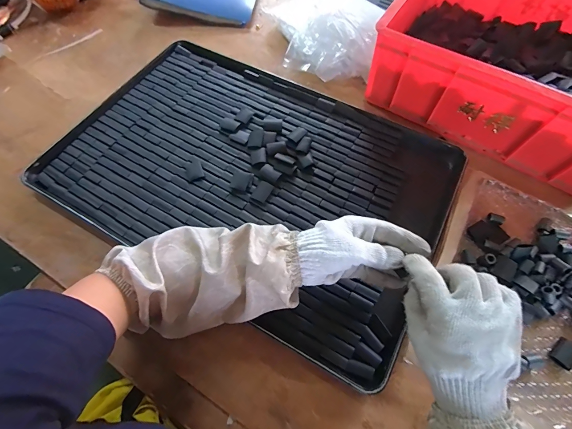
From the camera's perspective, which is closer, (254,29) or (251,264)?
(251,264)

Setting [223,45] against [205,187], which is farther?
[223,45]

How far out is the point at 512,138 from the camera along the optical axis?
462 mm

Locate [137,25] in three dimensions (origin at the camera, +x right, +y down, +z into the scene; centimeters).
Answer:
(-33.4, -42.6, 67.2)

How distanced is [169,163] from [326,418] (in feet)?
1.366

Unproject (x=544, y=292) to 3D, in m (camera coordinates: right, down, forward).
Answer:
(0.330, 0.099, 0.381)

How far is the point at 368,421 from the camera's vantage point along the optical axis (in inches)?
13.31

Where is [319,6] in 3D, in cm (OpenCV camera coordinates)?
(6.6, -41.1, 59.0)

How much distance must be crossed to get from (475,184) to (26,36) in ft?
3.122

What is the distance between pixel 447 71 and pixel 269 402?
49.9cm

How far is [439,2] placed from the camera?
606 mm

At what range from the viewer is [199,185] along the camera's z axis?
0.462 m

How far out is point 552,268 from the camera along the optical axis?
402mm

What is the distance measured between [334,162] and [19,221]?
19.16 inches

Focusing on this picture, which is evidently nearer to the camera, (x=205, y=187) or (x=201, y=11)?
(x=205, y=187)

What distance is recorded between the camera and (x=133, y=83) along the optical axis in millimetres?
556

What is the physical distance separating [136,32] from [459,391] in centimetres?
83.3

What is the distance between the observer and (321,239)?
314mm

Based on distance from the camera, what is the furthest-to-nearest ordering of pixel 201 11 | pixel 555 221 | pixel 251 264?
pixel 201 11
pixel 555 221
pixel 251 264

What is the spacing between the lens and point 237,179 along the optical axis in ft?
1.525

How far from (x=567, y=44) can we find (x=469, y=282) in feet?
1.763

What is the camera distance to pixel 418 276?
0.281 meters

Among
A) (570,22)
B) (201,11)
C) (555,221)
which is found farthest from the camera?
(201,11)
